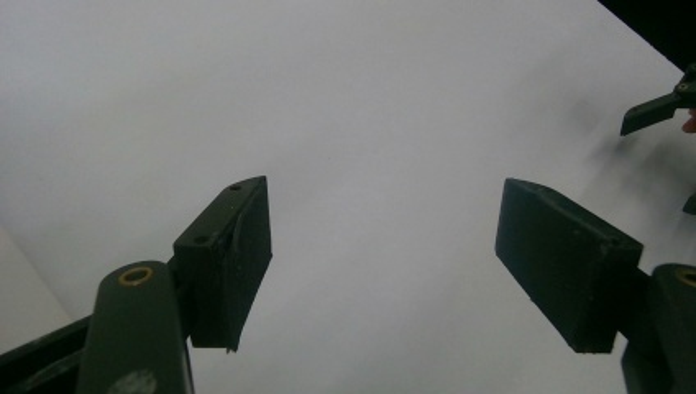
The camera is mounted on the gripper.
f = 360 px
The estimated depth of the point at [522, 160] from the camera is 29cm.
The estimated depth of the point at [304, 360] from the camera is 19cm.
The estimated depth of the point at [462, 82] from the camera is 31cm.
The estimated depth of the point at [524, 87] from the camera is 33cm.
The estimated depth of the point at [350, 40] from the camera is 29cm.
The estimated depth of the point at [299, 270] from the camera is 20cm.
